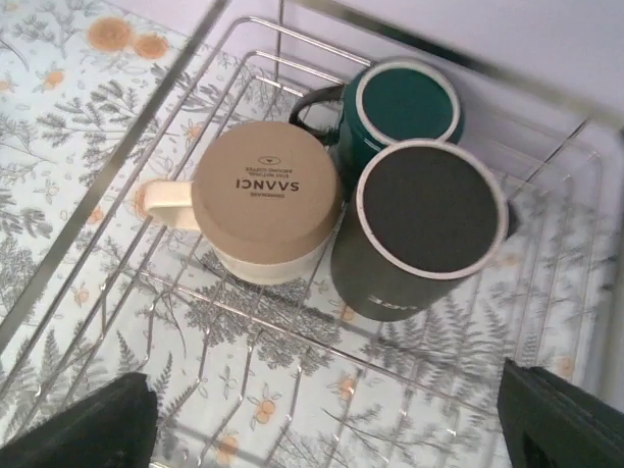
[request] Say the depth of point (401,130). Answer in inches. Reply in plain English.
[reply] From the viewpoint of this photo, point (401,130) is 11 inches away.
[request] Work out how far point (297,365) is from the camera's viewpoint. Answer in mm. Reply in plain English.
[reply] Point (297,365) sits 329 millimeters from the camera.
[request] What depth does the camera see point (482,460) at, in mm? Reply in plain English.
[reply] Measured from the camera, point (482,460) is 314 millimeters away.
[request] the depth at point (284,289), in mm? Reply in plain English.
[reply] Point (284,289) has a depth from the camera of 348 millimeters.
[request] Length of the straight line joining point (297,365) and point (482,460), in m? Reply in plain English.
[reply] The distance from point (297,365) to point (482,460) is 0.15 meters.
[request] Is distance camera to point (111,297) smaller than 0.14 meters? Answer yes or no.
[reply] No
